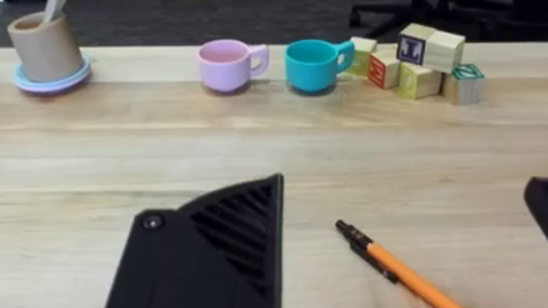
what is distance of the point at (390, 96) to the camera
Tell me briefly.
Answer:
Looks like 556 mm.
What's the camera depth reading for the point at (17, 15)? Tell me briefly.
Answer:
About 3014 mm.
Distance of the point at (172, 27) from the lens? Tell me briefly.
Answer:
Maybe 2842 mm.
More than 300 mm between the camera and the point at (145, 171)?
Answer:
yes
